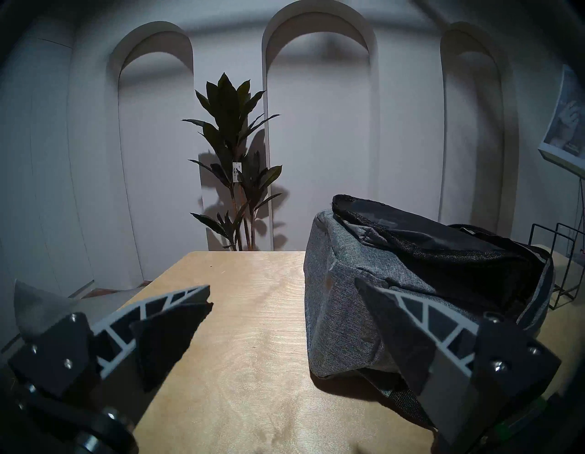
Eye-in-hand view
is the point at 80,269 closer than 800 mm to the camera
Nope
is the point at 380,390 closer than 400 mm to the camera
Yep
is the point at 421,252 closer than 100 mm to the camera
Nope
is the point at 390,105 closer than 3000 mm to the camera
Yep
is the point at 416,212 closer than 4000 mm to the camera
Yep
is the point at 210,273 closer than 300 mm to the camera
Nope
